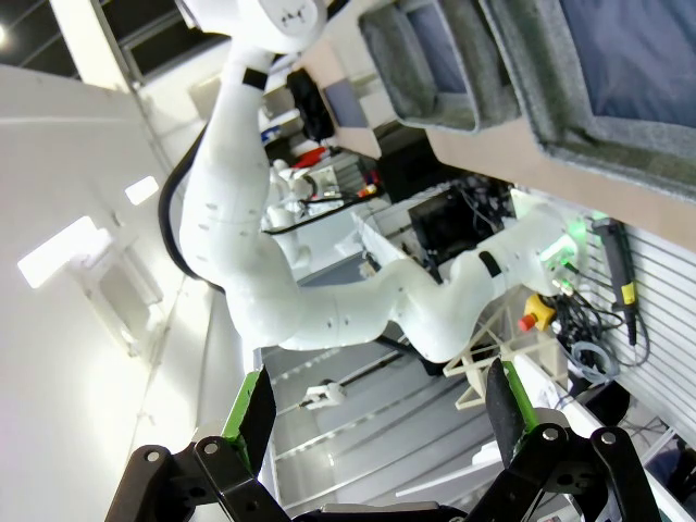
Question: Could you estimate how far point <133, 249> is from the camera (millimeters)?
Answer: I'd estimate 3117 mm.

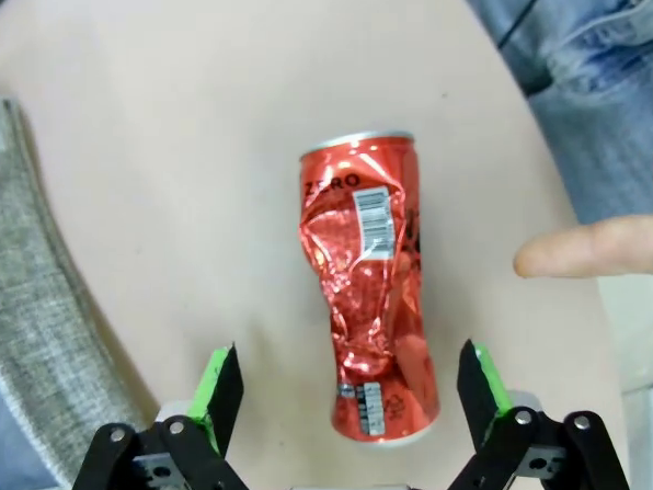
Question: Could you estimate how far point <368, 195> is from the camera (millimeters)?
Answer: I'd estimate 148 mm.

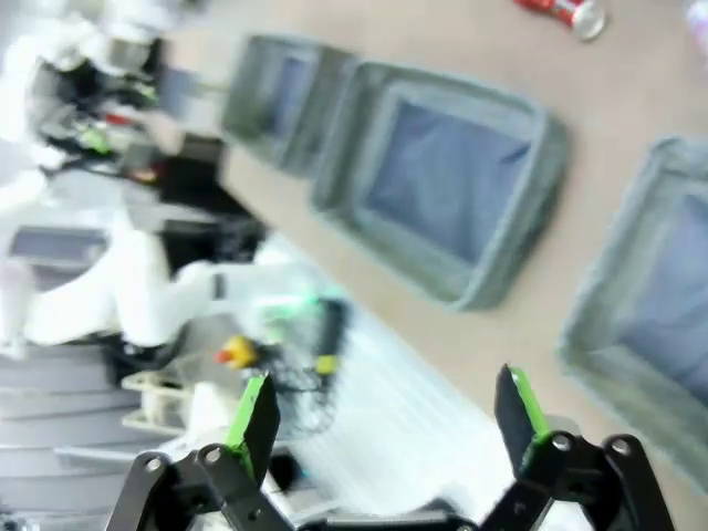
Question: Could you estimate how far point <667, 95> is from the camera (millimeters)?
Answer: I'd estimate 276 mm.

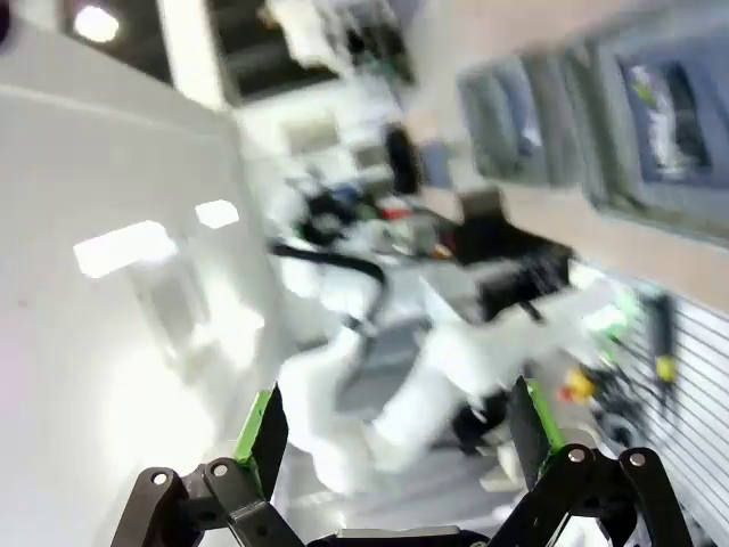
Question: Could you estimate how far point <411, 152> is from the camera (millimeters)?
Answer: I'd estimate 2293 mm.

